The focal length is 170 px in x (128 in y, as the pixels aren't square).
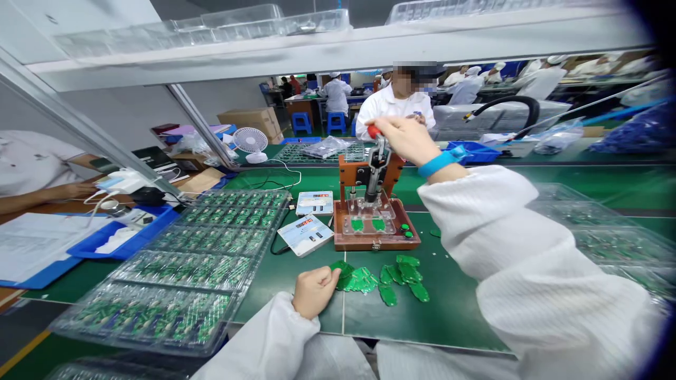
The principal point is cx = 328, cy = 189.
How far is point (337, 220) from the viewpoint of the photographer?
432mm

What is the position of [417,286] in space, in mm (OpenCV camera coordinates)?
(185, 269, 345)

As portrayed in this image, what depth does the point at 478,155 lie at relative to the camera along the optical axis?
75.3cm

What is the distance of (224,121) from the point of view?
184.0cm

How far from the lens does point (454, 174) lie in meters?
0.21

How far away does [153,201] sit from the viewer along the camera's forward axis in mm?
513

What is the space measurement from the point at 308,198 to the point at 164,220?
1.502 feet

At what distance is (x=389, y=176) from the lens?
340mm

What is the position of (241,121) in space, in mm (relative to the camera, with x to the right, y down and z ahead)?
(-957, -1007, 1829)

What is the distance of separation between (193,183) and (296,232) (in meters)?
0.67

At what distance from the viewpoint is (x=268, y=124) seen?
198.0cm

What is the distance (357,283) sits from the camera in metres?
0.35

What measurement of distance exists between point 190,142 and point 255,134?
12.98 inches

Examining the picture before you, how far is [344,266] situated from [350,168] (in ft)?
1.00

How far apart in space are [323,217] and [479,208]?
39.1cm

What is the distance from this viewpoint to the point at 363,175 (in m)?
0.34

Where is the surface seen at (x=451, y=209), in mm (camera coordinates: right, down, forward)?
(153, 32, 205)

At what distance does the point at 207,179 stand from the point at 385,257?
0.90 m
